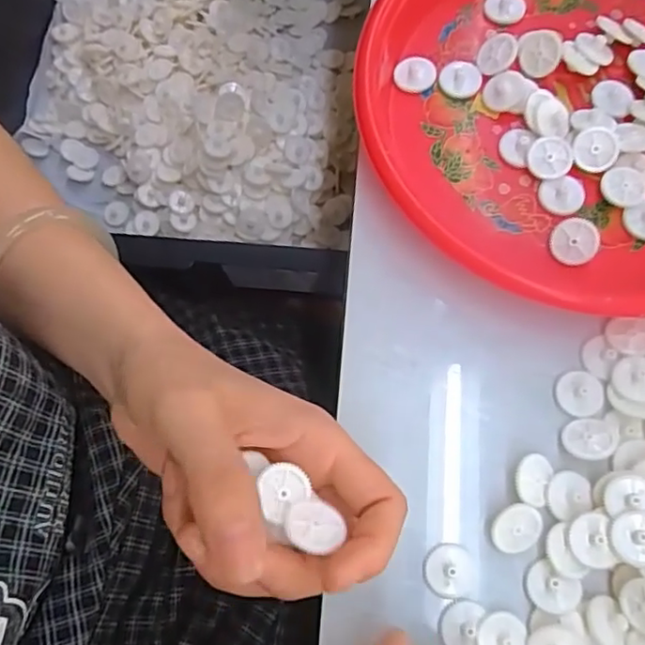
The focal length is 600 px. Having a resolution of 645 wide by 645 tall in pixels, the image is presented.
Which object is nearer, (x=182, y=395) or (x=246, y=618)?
(x=182, y=395)

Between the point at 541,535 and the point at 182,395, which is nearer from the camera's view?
the point at 182,395

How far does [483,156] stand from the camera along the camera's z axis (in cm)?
30.7

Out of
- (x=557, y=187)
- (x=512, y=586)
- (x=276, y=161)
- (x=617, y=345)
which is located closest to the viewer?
(x=512, y=586)

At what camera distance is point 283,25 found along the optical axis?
0.592 meters

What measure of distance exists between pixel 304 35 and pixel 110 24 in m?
0.183

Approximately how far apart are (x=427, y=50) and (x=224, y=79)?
247 mm

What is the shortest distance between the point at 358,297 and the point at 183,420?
0.417ft

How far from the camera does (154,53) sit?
1.829ft

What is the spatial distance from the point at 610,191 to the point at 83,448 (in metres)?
0.291

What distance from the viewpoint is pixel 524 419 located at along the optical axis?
263 mm

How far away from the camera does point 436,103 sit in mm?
319

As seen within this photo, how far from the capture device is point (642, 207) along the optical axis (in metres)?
0.285

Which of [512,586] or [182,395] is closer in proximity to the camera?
[182,395]

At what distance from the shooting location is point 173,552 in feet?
1.141

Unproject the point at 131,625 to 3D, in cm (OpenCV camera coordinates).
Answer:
(-10.5, 16.8, 32.7)

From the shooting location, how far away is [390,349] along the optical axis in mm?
281

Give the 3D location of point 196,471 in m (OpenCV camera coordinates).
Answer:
(-0.037, 0.045, 0.178)

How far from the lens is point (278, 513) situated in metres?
0.213

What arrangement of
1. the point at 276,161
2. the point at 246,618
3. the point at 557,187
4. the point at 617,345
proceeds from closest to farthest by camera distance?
1. the point at 617,345
2. the point at 557,187
3. the point at 246,618
4. the point at 276,161

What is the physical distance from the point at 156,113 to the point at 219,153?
87 mm

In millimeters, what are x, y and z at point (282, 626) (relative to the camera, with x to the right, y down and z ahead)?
(-23, 172, 331)

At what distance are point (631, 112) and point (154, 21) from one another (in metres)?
0.439
